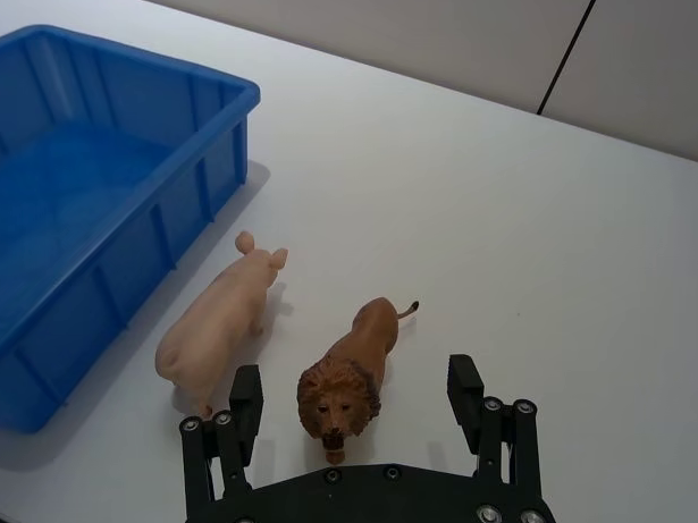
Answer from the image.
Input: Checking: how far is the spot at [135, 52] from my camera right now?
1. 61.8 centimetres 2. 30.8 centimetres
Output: 2. 30.8 centimetres
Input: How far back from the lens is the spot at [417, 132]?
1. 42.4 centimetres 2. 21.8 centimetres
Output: 1. 42.4 centimetres
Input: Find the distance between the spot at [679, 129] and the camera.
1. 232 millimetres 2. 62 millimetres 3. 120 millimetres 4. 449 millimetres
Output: 4. 449 millimetres
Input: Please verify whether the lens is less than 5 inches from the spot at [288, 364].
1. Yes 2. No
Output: 2. No
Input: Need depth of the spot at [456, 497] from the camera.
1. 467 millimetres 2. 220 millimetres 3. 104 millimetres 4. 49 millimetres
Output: 3. 104 millimetres
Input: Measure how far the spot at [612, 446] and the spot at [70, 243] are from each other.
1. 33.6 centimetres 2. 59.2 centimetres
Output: 1. 33.6 centimetres
